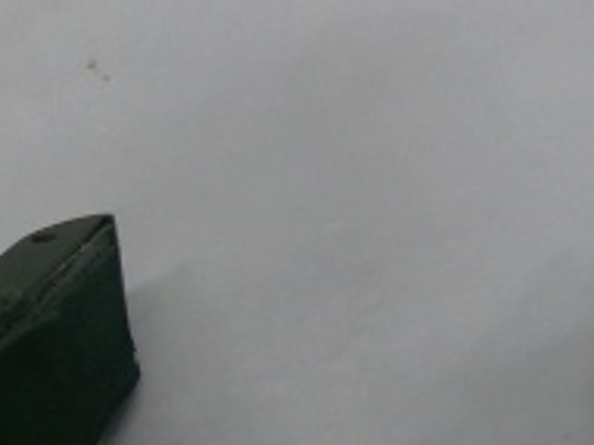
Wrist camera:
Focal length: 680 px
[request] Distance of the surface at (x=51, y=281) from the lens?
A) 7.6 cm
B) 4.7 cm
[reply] A
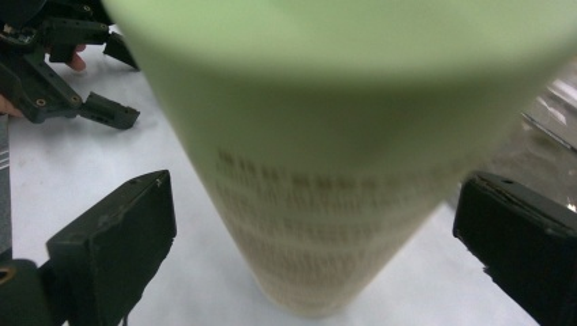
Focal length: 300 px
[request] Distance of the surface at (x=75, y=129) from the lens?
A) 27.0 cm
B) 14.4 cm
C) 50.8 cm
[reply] A
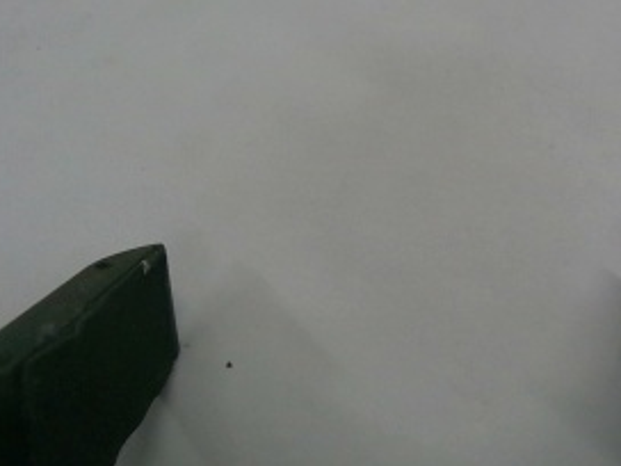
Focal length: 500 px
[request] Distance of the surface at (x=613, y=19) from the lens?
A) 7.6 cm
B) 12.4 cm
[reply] B
